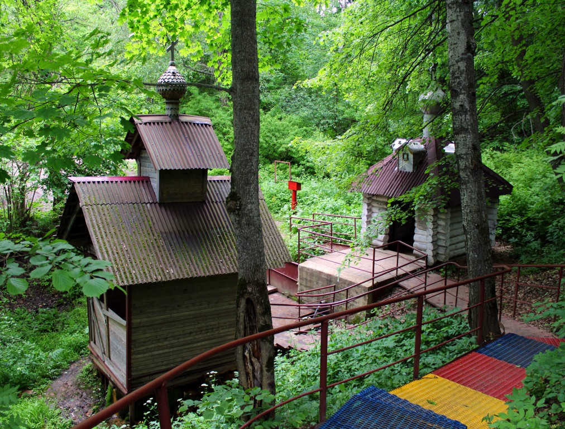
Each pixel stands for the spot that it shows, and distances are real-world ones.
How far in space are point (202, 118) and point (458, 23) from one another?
6.08 m

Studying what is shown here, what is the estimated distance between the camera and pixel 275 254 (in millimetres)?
10008

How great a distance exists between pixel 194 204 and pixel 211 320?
2.63m

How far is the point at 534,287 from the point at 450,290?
1.98 meters

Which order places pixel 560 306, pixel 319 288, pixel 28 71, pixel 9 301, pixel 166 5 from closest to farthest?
pixel 28 71
pixel 560 306
pixel 166 5
pixel 319 288
pixel 9 301

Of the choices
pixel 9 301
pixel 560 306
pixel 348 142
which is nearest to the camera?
pixel 560 306

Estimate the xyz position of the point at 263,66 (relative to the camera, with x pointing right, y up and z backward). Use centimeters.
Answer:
(-35, 265, -809)

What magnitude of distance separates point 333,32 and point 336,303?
6.97 m

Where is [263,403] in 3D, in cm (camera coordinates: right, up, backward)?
(-20, -197, -471)

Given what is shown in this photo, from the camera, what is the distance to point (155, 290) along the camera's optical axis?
31.1 feet

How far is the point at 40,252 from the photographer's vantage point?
3594 mm

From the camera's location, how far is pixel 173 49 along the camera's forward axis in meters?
8.62

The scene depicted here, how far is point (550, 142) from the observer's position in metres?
8.89

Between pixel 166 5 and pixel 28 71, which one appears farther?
pixel 166 5

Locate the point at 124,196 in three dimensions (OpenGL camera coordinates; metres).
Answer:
(-3.42, 0.39, -9.74)

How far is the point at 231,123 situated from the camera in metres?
29.2

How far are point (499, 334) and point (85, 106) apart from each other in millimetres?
6424

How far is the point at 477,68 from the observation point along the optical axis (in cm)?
1455

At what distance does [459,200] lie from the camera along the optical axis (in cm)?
1362

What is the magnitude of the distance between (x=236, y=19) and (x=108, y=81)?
157cm

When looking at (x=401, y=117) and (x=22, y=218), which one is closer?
(x=401, y=117)

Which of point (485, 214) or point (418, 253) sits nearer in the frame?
point (485, 214)

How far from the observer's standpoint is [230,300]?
10.3 meters
